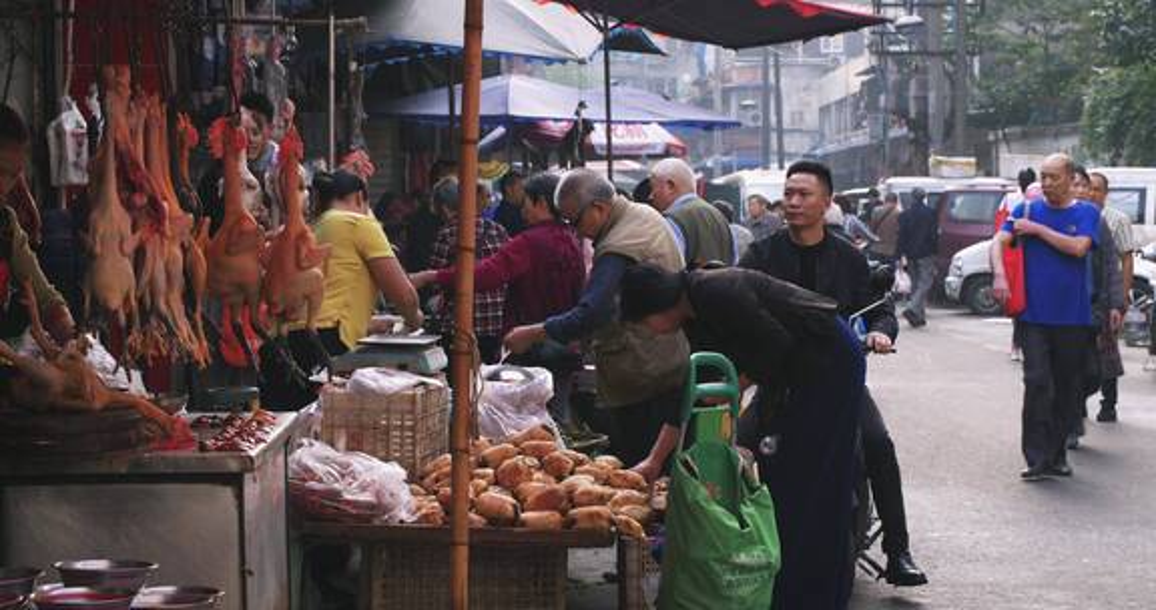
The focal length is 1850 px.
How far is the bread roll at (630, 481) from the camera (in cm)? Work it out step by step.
Edge pixels: (606, 480), (649, 483)
Physical span ≈ 17.2 cm
Apparent span = √((649 − 606)² + (483 − 480)²) = 43 px
Depth = focal length × physical span / apparent span = 1850 × 17.2 / 43 = 740.0 cm
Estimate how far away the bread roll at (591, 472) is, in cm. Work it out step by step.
Edge pixels: (576, 468), (608, 475)
Physical span ≈ 13.6 cm
Apparent span = √((608 − 576)² + (475 − 468)²) = 33 px
Depth = focal length × physical span / apparent span = 1850 × 13.6 / 33 = 762.4 cm
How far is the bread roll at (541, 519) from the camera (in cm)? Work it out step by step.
Edge pixels: (518, 520), (564, 520)
Physical span ≈ 17.0 cm
Apparent span = 564 − 518 = 46 px
Depth = focal length × physical span / apparent span = 1850 × 17.0 / 46 = 683.7 cm
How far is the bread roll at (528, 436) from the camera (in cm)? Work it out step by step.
Edge pixels: (507, 440), (555, 434)
Physical span ≈ 21.7 cm
Apparent span = √((555 − 507)² + (440 − 434)²) = 48 px
Depth = focal length × physical span / apparent span = 1850 × 21.7 / 48 = 836.4 cm
